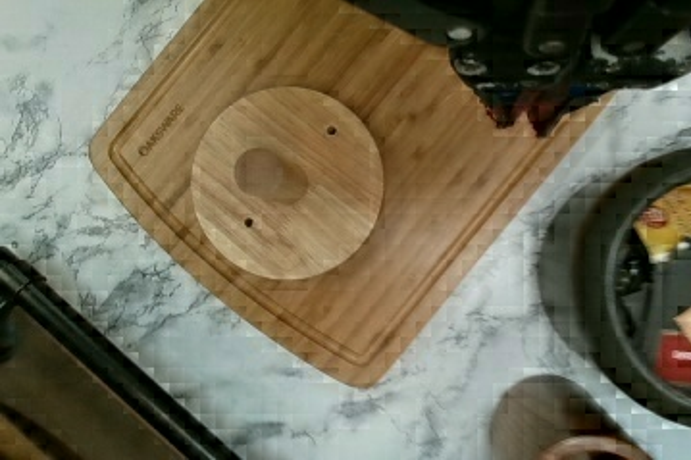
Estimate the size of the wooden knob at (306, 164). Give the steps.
True size ≈ 14.0 cm
Edges: (220, 251), (355, 116)
Size in pixels = √((355 - 220)² + (251 - 116)²) = 191 px
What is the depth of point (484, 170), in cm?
45.7
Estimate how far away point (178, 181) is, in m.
0.466
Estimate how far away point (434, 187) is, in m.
0.458
